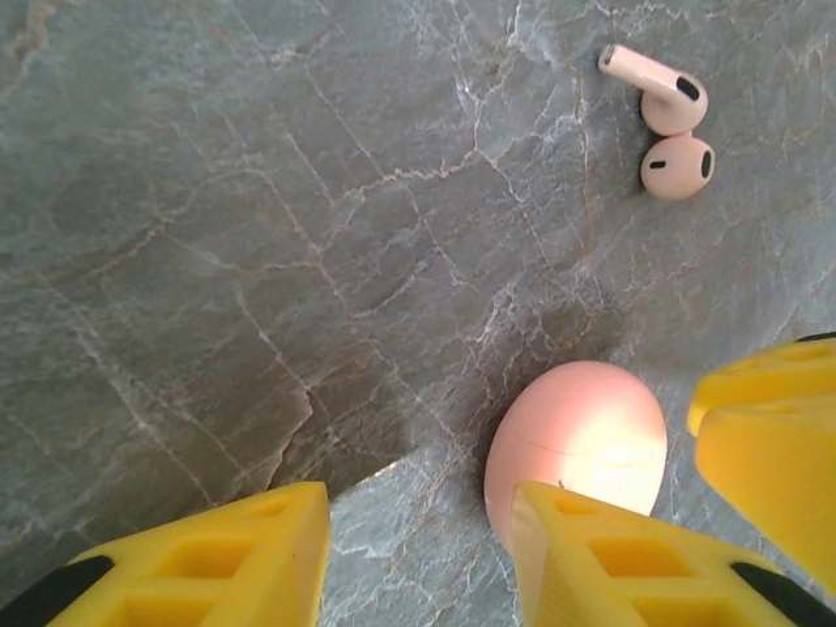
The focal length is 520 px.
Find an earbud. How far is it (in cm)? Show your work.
Position in the image: (677, 166)
Opposite edges: (643, 55), (696, 193)
Apparent span = sqrt((696 - 643)^2 + (193 - 55)^2) = 148 px
Real span ≈ 3.5 cm
Depth = focal length * real span / apparent span = 520 * 3.5 / 148 = 12.3 cm
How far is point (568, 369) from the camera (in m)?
0.114
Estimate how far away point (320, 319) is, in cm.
8.9
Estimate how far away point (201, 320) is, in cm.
7.8
